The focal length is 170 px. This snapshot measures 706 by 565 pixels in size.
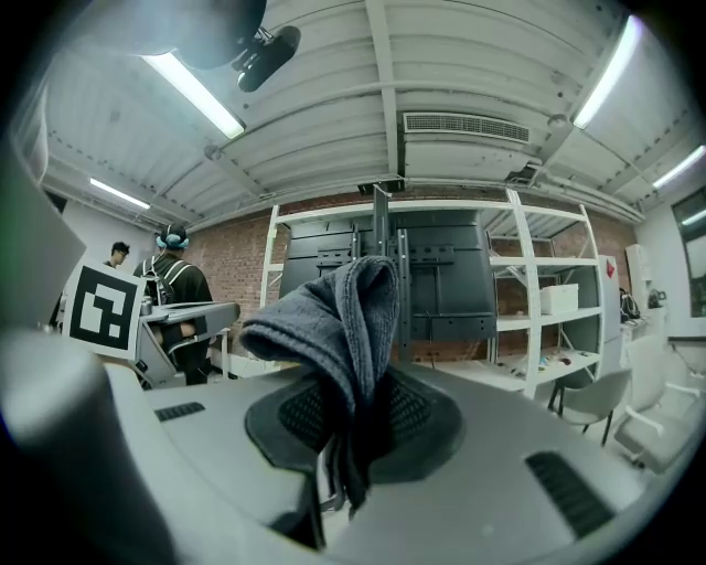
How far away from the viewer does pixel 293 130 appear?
4.556 ft

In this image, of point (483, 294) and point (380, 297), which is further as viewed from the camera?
point (483, 294)

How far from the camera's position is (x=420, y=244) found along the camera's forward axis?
0.72 m

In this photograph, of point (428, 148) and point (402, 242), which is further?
point (428, 148)

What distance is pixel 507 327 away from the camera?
85.4cm

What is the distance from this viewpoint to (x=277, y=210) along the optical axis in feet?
4.45

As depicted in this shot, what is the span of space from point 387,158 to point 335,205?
0.88 metres

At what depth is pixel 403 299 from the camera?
2.156ft

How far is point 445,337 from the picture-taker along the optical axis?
659 millimetres

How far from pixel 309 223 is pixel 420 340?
0.96m

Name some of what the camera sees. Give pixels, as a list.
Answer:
- cloth (342,321)

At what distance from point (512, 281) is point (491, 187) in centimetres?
112.6

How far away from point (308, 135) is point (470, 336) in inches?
88.73

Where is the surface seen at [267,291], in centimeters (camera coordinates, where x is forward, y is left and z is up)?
(123.5, 71.4, -11.5)

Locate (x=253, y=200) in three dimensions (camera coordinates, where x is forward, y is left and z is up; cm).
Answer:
(229.6, 167.3, 124.7)

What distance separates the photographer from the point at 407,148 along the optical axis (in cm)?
131.4

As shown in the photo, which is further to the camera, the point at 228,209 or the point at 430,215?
the point at 228,209

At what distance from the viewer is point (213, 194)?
225.0cm
